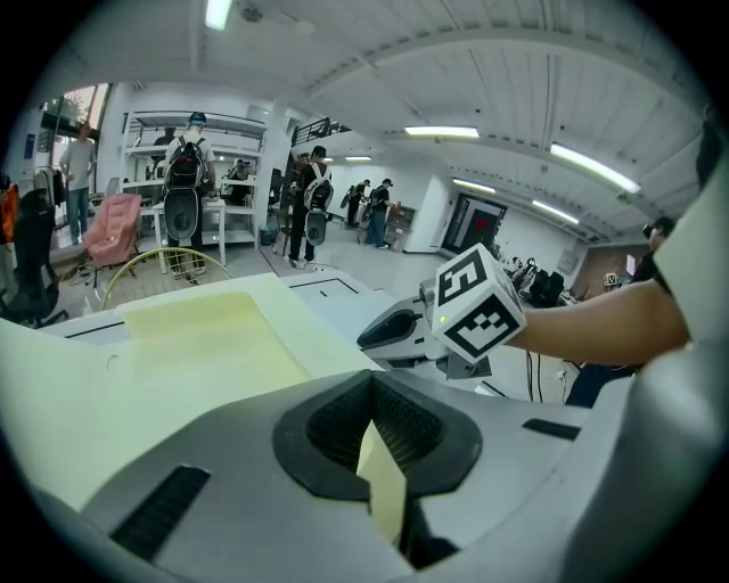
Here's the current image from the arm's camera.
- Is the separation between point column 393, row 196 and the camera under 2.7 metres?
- nope
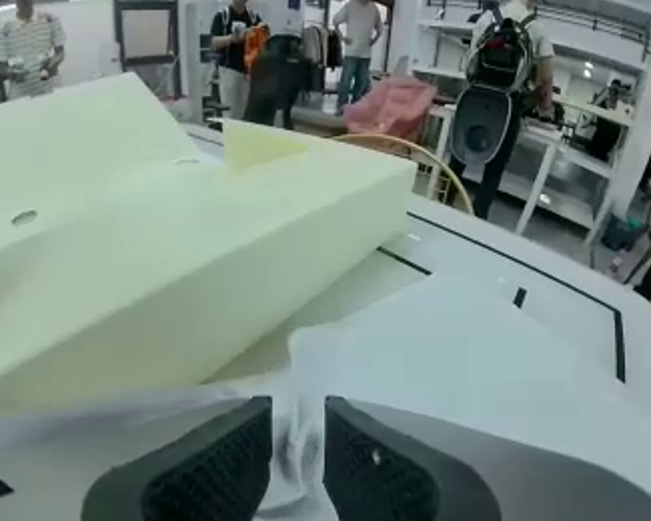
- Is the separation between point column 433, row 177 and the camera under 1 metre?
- nope
